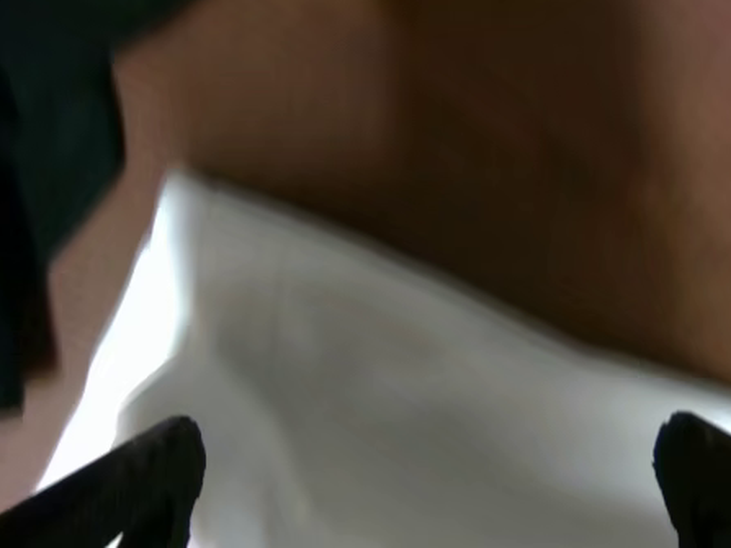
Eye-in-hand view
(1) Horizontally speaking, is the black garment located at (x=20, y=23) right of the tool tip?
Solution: no
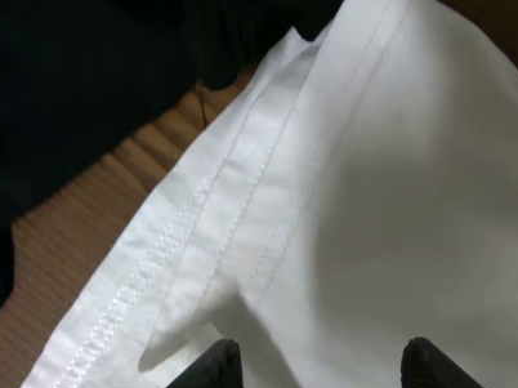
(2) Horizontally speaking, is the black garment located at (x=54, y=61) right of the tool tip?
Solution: no
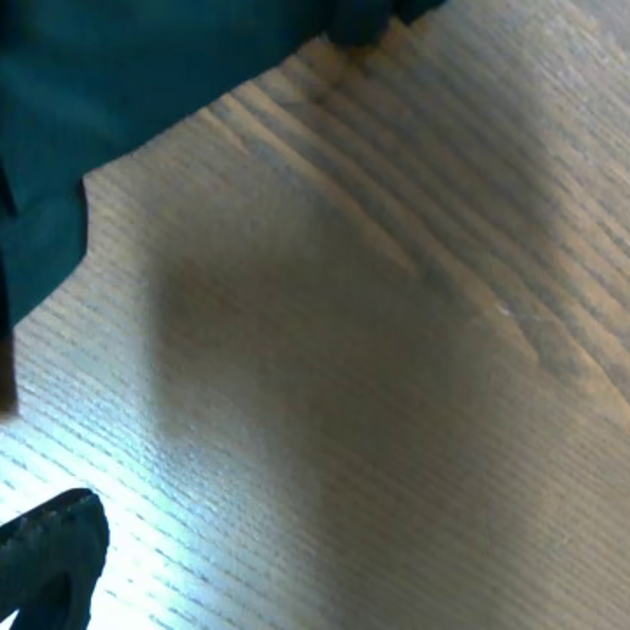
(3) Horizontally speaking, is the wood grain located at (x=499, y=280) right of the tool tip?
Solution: yes
